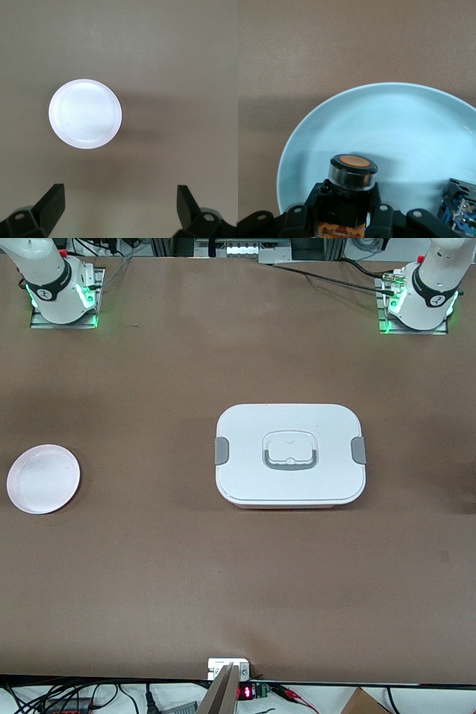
How should the TCP move, along its own three axes, to reach the pink plate near [85, 113]? Use a full sentence. -> The move that takes the tool tip to the pink plate near [85, 113], in its own frame, is 0.118 meters to the left, 0.036 meters up and 0.355 meters forward.
